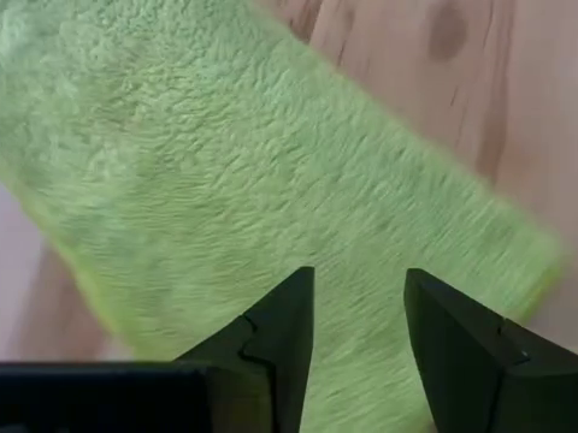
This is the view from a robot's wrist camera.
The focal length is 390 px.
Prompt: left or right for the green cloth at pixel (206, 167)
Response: left

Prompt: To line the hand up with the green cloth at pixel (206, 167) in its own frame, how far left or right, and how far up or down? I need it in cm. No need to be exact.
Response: 6 to the left, 2 up

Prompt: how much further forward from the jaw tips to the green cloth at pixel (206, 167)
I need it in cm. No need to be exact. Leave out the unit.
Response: 6

